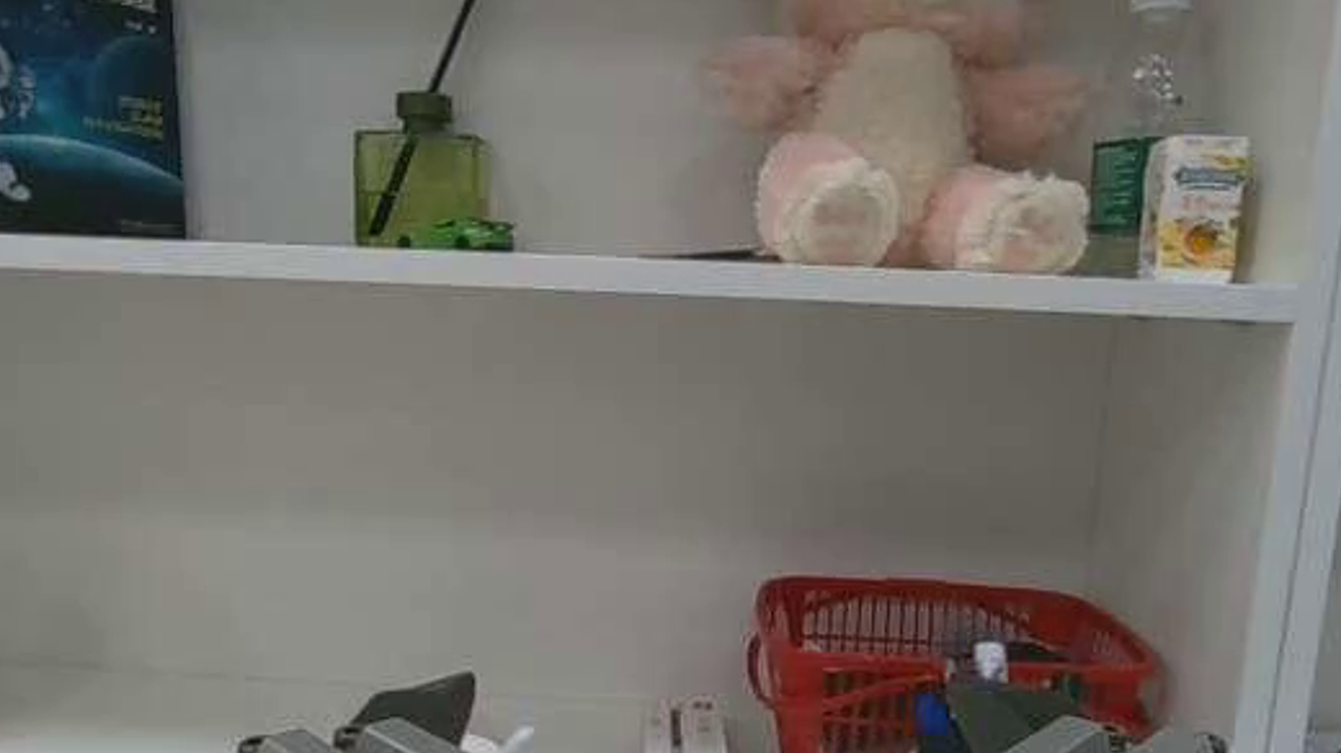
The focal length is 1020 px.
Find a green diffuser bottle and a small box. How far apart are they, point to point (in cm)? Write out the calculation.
Green diffuser bottle: at (426, 168), depth ≈ 72.1 cm
Small box: at (1200, 174), depth ≈ 54.4 cm
Difference in the image plane ≈ 46.0 cm
Depth difference = 72.1 − 54.4 = 17.7 cm
Total distance = √(difference in the image plane² + depth difference²) = √(46.0² + 17.7²) = 49.3 cm
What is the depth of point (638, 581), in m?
0.801
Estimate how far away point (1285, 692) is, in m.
0.546
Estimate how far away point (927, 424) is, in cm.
77.0
